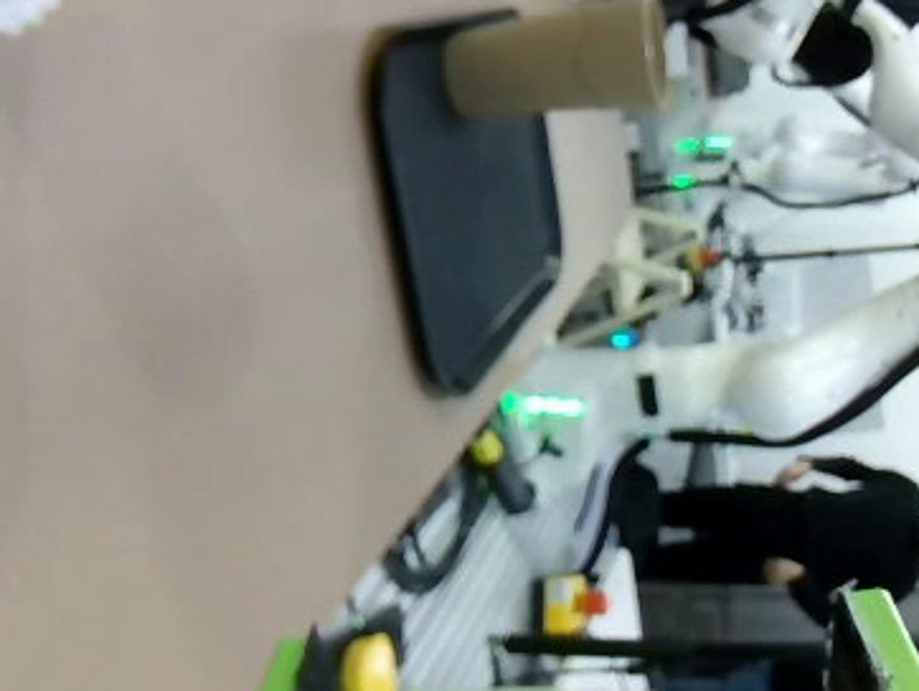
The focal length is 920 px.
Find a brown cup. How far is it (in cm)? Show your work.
Pixel: (590, 57)
Endpoints: (553, 14), (557, 108)
Span in pixels = sqrt((557 - 553)**2 + (108 - 14)**2) = 94 px
True span ~ 6.2 cm
Depth = focal length * true span / span in pixels = 920 * 6.2 / 94 = 60.7 cm
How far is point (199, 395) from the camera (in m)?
0.42
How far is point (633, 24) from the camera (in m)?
0.54
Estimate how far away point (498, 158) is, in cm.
75.3
